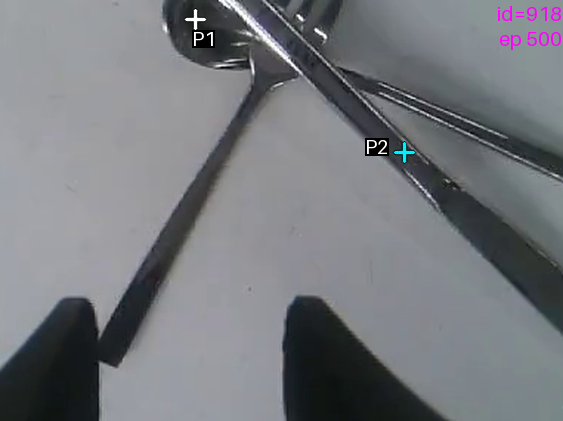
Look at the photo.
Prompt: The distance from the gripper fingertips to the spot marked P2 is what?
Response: 156 millimetres

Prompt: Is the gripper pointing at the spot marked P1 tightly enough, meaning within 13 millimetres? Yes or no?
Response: No

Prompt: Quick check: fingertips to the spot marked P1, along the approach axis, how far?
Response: 149 millimetres

